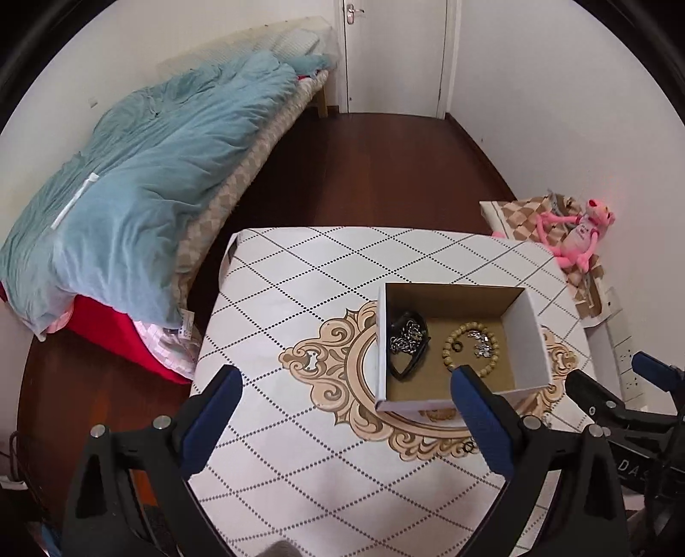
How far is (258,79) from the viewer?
79.9 cm

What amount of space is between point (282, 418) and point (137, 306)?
26.5cm

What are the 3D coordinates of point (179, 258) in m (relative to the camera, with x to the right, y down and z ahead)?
(-0.304, -0.061, 0.411)

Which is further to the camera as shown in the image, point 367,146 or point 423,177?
point 367,146

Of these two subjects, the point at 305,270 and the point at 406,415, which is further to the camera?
the point at 305,270

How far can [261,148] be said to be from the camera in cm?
67.2

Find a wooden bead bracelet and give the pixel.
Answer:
[471, 349]

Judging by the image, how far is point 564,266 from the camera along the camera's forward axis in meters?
0.63

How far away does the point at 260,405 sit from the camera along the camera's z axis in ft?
0.88

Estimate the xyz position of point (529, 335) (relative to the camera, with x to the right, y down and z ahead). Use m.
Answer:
(0.211, 0.050, 0.243)

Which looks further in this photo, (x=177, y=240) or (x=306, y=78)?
(x=306, y=78)

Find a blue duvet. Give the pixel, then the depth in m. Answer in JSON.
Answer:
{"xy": [141, 180], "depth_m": 0.301}

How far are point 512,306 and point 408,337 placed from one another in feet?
0.47

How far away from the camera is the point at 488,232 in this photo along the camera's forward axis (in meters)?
1.06

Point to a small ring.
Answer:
[467, 448]

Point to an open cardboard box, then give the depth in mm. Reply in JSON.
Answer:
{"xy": [528, 338], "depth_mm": 244}

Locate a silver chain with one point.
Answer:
(407, 342)

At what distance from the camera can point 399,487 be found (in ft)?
0.70

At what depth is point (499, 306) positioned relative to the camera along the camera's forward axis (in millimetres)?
291

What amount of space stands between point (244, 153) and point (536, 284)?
713 mm

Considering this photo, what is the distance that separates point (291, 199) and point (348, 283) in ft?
3.22

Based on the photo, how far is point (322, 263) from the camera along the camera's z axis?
378mm
